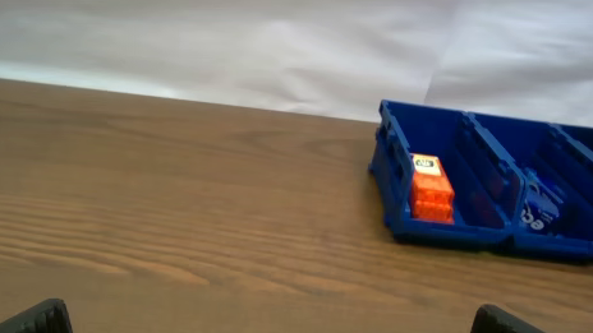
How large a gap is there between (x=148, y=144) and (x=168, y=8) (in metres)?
0.197

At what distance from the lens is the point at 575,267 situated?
0.407m

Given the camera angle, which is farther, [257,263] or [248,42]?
[248,42]

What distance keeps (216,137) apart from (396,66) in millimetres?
271

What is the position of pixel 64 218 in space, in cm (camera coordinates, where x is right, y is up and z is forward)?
(-20.7, -4.7, 35.1)

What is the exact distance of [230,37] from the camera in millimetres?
570

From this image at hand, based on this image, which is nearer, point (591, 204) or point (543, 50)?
point (591, 204)

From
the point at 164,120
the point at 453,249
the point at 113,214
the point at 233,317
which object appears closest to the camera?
the point at 233,317

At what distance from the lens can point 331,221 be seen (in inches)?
16.15

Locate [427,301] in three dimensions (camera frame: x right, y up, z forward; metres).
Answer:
(0.104, -0.109, 0.338)

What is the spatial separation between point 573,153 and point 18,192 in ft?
1.822

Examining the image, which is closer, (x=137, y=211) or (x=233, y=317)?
(x=233, y=317)

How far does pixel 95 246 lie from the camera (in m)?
0.328

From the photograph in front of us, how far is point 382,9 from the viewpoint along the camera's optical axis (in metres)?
0.553

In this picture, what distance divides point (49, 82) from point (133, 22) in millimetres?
171

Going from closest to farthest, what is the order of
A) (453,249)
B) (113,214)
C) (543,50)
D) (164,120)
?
(113,214) → (453,249) → (164,120) → (543,50)

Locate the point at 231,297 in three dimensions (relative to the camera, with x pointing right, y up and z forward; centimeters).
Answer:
(-4.9, -10.0, 30.8)

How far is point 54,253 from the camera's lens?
0.315 m

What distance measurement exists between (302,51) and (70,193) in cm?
35.4

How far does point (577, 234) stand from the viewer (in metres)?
0.426

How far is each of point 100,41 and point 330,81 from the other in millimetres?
332

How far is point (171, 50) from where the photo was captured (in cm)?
57.8

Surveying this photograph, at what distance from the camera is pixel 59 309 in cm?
9.1
